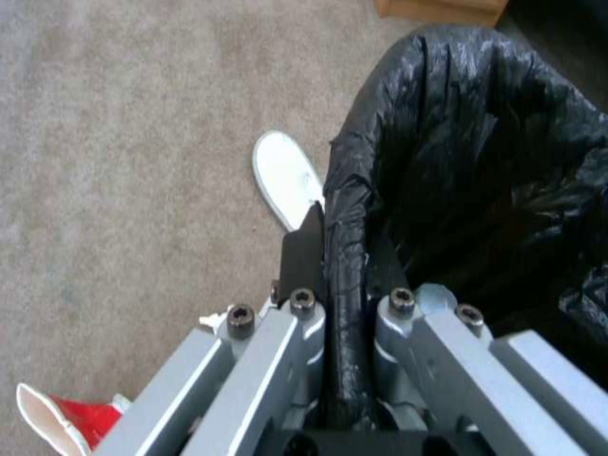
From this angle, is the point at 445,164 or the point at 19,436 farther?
the point at 19,436

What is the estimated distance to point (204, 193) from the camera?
53.2cm

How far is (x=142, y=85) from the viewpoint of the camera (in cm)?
61.3

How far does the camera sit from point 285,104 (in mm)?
668

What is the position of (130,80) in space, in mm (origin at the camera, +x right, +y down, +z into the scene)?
(-345, -216, 612)

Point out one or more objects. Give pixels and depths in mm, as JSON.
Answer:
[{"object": "crushed red-white cup", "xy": [56, 418], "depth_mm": 286}]

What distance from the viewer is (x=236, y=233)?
1.675ft

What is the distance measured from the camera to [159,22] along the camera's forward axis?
0.707 m

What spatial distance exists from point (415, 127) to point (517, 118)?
5.3cm

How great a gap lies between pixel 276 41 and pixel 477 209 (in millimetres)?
699

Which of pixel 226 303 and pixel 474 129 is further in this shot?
pixel 226 303

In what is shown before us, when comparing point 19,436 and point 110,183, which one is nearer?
point 19,436

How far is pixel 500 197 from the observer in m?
0.163

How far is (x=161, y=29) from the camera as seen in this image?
0.697 metres

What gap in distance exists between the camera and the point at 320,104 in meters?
0.691

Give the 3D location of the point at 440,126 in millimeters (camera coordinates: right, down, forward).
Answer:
(62, -34, 141)

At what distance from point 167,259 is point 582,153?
18.58 inches
